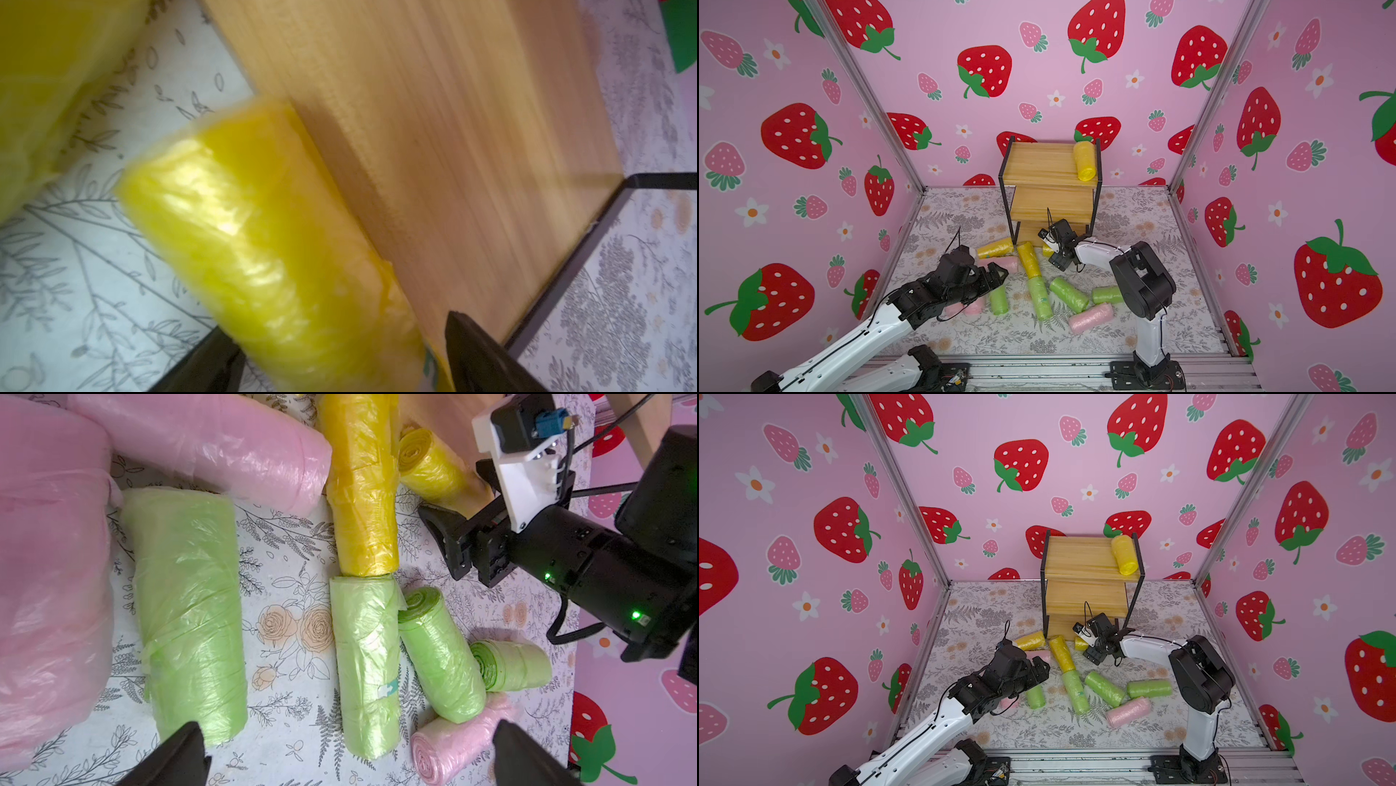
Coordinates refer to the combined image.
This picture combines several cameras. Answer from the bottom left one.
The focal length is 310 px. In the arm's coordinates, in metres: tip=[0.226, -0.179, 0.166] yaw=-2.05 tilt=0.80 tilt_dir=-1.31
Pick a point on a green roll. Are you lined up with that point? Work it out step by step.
Green roll: at (190, 613)
Going straight down, the gripper lands at: (238, 652)
Gap right in the image ≈ -0.027 m
Gap up in the image ≈ 0.026 m
Image right, in the arm's axes = (cos(yaw), sin(yaw)) = (cos(-2.05), sin(-2.05)) = (-0.461, -0.887)
Image up, in the arm's axes = (-sin(yaw), cos(yaw)) = (0.887, -0.461)
Move = gap right × image right + gap up × image up = -0.027 × (-0.461, -0.887) + 0.026 × (0.887, -0.461) = (0.036, 0.012) m
Goal = tip + move = (0.226, -0.179) + (0.036, 0.012) = (0.262, -0.167) m
Distance to move = √(0.036² + 0.012²) = 0.038 m
Lined up (within 0.02 m)? 0.038 ≥ 0.02, so no
